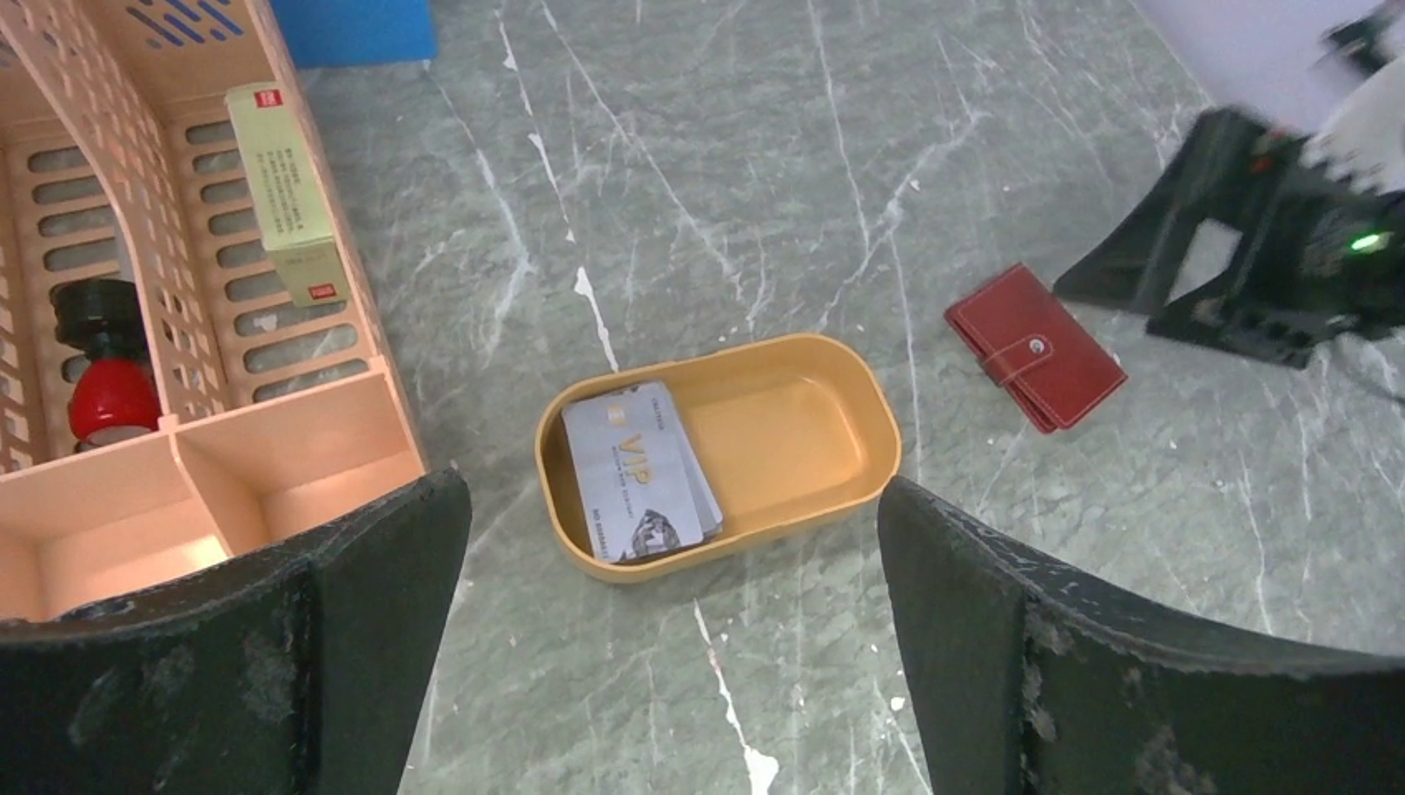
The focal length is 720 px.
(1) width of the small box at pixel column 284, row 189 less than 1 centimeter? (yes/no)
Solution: No
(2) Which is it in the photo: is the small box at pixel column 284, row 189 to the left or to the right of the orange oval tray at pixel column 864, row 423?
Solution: Left
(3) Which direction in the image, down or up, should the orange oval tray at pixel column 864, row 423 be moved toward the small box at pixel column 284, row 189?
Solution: Up
